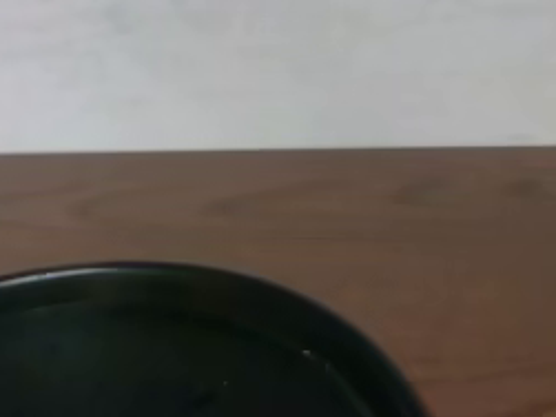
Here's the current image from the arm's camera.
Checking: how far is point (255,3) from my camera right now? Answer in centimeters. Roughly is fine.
Close to 60 cm.
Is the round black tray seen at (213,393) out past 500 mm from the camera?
no
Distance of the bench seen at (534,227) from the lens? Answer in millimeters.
The bench seen at (534,227) sits about 493 mm away.
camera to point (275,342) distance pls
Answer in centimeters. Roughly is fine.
Estimated at 40 cm.
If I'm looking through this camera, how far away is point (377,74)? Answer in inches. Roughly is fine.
Depth: 24 in.
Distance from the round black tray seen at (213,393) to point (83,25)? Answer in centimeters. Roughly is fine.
About 37 cm, straight-line.
